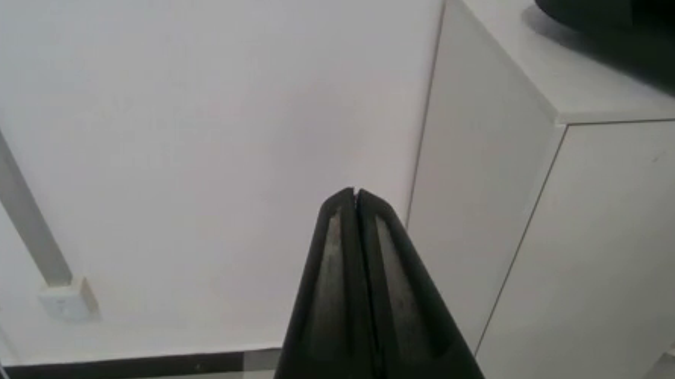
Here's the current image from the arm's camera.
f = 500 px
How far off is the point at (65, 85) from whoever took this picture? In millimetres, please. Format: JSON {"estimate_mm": 574}
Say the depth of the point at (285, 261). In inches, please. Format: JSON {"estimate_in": 31.0}
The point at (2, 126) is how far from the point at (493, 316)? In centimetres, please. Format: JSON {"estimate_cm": 60.3}
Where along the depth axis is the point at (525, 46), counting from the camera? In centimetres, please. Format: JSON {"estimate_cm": 42.7}
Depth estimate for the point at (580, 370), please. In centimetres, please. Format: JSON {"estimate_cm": 57.8}
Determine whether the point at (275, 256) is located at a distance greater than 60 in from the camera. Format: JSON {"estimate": false}
